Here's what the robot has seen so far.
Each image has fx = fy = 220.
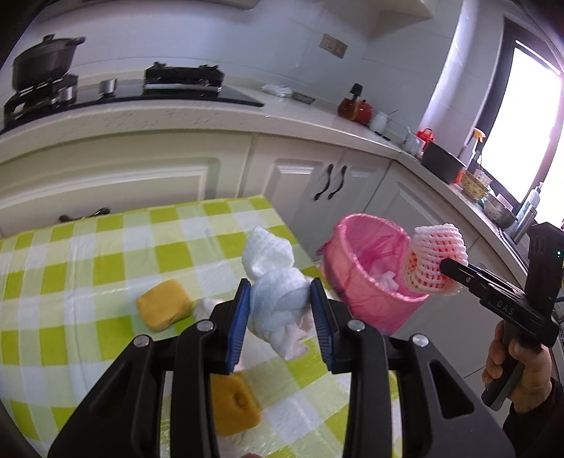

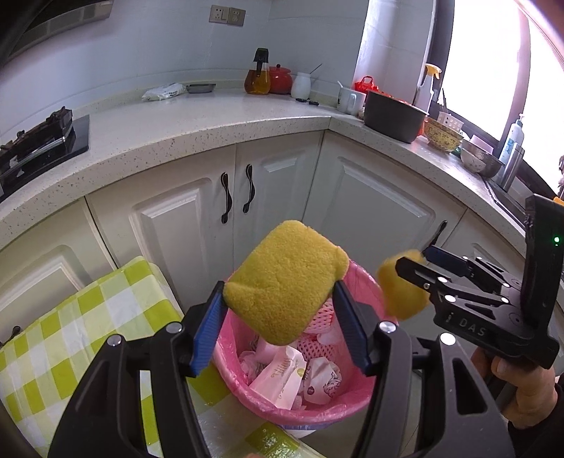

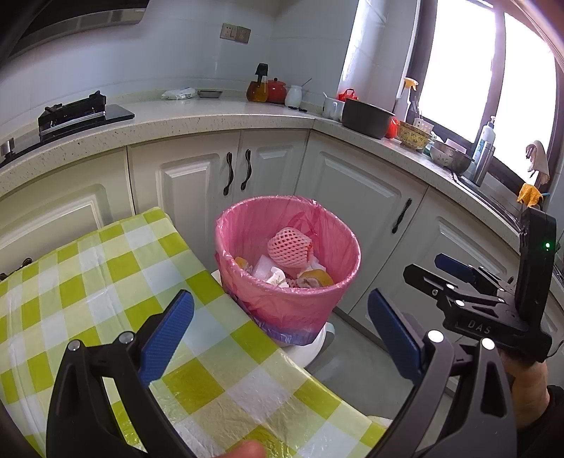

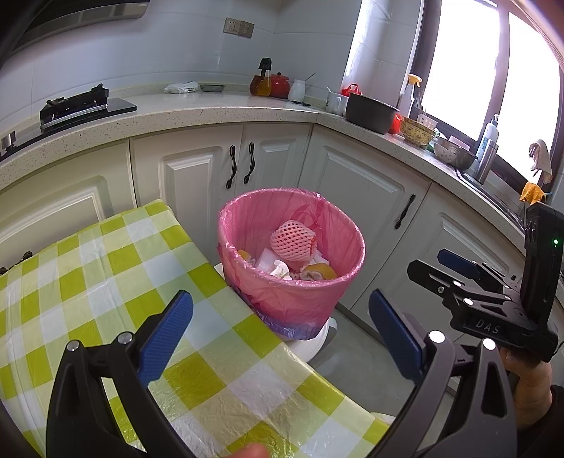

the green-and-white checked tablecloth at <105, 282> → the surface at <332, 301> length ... 34.5 centimetres
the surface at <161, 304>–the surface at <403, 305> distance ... 79.3 centimetres
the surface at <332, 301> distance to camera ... 28.3 centimetres
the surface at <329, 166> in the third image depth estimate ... 72.4 centimetres
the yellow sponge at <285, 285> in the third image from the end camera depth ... 11.3 centimetres
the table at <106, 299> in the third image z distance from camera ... 23.9 centimetres
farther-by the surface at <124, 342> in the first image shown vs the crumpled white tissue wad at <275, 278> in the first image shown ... 7.7 centimetres
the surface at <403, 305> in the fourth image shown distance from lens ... 69.9 centimetres
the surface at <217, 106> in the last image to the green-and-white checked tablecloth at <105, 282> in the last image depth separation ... 15.5 centimetres
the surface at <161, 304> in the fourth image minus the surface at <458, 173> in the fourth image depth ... -26.0 centimetres
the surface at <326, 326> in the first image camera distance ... 8.3 centimetres
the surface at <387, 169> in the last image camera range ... 58.7 centimetres
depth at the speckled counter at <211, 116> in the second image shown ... 35.8 centimetres
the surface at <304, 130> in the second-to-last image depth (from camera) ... 69.6 centimetres
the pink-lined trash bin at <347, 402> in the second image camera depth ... 17.4 centimetres
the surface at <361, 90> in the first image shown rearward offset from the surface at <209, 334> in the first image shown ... 71.8 centimetres
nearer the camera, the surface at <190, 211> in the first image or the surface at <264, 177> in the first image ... the surface at <190, 211> in the first image
